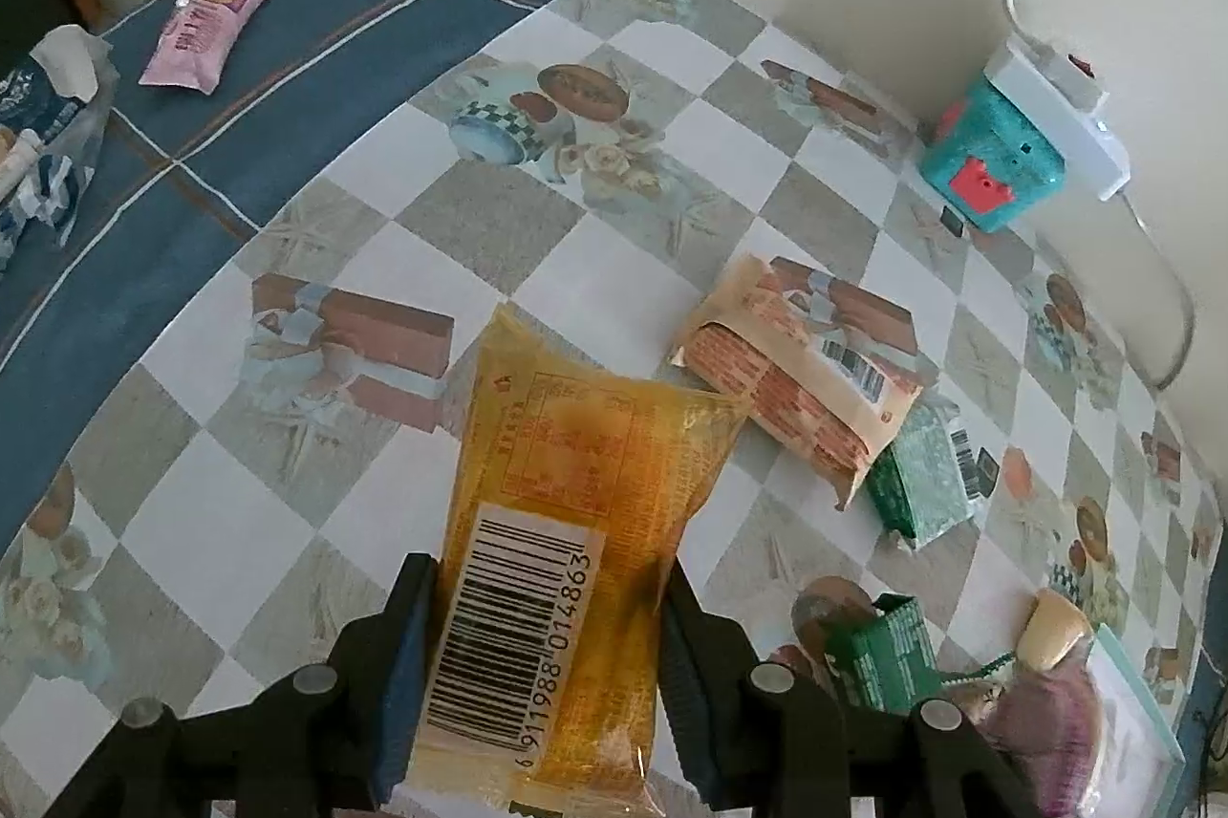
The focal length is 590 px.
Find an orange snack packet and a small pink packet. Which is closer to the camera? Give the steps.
Orange snack packet: at (583, 467), depth ≈ 11.1 cm
Small pink packet: at (211, 10), depth ≈ 24.5 cm
Compare the depths: 11.1 < 24.5
Closer to the camera: orange snack packet
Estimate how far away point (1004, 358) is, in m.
0.279
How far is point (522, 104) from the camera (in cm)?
28.0
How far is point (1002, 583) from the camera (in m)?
0.237
